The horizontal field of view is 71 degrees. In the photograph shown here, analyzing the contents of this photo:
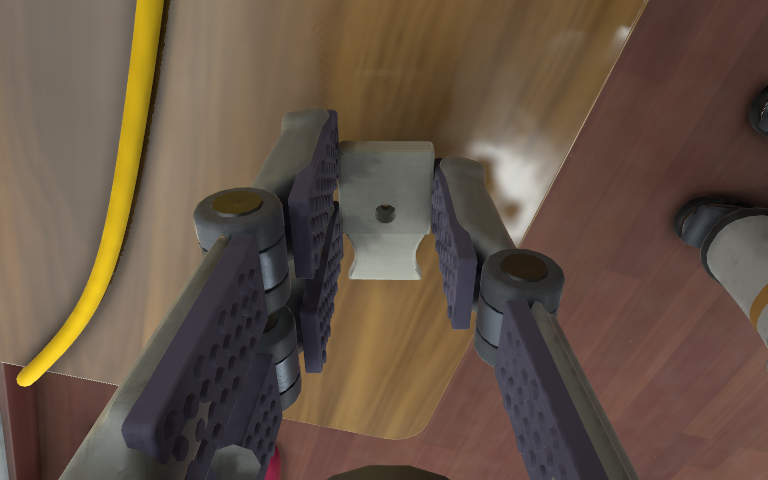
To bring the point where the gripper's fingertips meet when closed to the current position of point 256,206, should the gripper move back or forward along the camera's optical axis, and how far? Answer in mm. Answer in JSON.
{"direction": "back", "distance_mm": 42}

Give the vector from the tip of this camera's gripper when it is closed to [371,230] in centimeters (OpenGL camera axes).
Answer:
(-0.4, -0.2, -1.5)

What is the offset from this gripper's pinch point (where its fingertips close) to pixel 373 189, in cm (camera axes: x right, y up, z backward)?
(-0.3, 0.9, -0.8)

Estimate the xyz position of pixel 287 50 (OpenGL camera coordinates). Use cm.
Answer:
(-2.8, 5.6, -15.9)

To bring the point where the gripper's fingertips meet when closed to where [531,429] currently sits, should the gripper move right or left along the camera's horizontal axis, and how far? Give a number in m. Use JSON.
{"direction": "right", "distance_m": 0.022}

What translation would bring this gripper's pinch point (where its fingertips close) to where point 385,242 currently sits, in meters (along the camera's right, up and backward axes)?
(0.000, -0.005, -0.020)

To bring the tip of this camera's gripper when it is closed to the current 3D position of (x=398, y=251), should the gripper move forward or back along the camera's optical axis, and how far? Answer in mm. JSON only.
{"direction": "forward", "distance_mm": 21}

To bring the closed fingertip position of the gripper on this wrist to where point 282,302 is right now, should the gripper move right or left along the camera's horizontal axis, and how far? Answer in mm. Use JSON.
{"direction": "left", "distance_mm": 19}

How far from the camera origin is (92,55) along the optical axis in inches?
6.31

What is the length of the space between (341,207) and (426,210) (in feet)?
0.074

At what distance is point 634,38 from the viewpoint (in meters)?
0.634

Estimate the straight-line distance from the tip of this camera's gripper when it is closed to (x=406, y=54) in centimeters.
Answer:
5.7

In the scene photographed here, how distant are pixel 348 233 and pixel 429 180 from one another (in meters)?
0.027

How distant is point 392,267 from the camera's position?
0.515 ft

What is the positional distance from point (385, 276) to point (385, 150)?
0.040 m

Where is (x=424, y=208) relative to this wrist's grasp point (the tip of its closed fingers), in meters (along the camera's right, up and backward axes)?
(0.010, 0.004, -0.011)

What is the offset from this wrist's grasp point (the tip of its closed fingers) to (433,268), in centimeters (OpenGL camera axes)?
(1.8, -1.5, -6.9)

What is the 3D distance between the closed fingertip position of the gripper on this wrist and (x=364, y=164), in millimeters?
16

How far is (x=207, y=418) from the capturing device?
68 millimetres

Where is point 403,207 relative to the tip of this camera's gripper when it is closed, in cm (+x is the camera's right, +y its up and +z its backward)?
(0.5, 0.4, -1.1)
